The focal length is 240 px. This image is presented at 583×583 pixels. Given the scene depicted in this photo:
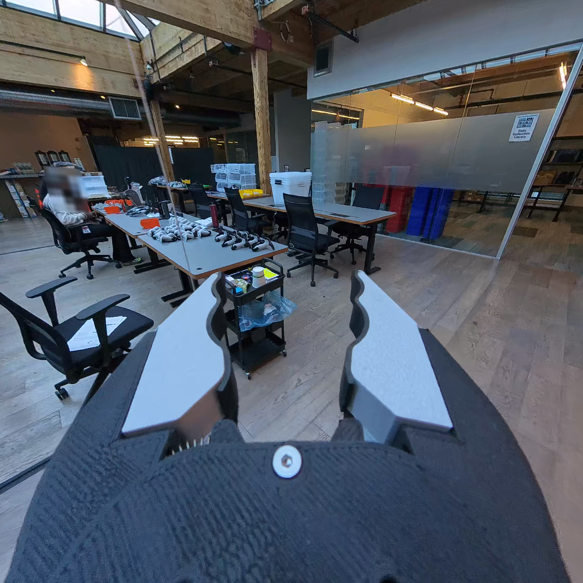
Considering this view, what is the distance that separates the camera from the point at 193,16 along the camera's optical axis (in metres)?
3.104

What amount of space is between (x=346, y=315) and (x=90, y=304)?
270.0 cm

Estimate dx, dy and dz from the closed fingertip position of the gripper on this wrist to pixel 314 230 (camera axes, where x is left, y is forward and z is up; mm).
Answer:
(-252, 2553, 664)

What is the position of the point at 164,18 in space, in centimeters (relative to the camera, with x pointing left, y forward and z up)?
(155.8, 300.6, 335.2)

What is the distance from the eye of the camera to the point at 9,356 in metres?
1.940

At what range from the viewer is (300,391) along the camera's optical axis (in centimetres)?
160.8

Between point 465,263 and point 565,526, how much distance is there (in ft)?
10.380

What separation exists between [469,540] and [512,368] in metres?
2.370

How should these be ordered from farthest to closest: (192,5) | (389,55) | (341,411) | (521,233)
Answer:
(521,233) → (389,55) → (192,5) → (341,411)

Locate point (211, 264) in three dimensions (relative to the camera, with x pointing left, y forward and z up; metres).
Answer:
(0.516, 1.583, 0.178)

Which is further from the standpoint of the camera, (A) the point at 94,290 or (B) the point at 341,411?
(A) the point at 94,290

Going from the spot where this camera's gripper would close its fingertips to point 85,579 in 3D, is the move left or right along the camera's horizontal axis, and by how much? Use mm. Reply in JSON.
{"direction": "left", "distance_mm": 30}

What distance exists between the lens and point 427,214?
14.692 ft

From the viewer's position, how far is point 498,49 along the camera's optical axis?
2.920 metres

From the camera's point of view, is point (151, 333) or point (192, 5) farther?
point (192, 5)

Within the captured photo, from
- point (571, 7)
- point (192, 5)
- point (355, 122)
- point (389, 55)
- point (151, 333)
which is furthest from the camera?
point (355, 122)

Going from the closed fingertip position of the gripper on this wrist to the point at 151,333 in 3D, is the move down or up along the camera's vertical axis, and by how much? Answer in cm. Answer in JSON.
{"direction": "down", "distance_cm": 2.8}

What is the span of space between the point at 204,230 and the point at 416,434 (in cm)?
232.6

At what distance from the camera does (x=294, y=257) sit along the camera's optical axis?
385.1 centimetres

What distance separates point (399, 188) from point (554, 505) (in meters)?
4.489

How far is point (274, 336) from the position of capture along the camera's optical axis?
1.942 meters

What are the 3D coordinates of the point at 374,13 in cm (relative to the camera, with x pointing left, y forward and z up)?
(-123.5, 365.1, 414.5)

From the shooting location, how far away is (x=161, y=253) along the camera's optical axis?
1.785 meters

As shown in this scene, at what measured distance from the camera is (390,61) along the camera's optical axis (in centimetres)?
372.6

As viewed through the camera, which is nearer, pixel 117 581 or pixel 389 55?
pixel 117 581

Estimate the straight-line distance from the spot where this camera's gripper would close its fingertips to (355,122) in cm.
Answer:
542.3

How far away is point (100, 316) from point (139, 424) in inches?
58.20
